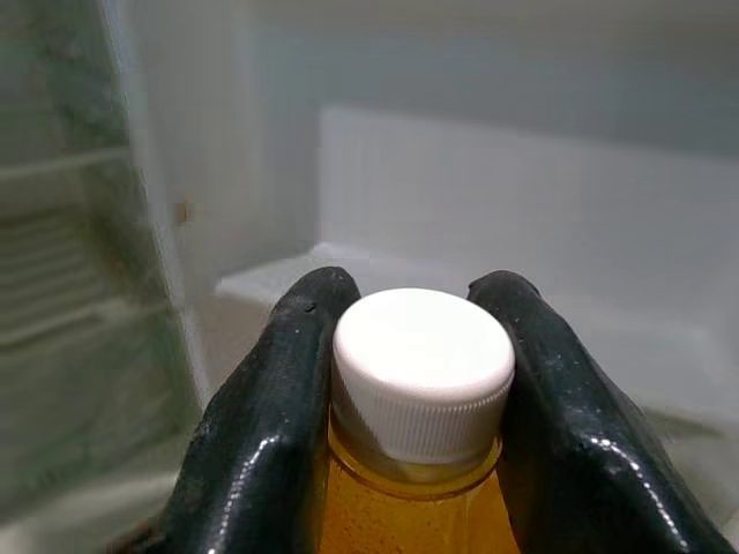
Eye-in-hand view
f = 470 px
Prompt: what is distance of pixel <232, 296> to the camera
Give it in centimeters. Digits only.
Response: 31.6

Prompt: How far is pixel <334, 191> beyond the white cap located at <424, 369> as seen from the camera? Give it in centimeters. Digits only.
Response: 25.2

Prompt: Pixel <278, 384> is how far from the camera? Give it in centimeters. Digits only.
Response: 6.3

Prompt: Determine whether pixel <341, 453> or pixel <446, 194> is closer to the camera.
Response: pixel <341, 453>

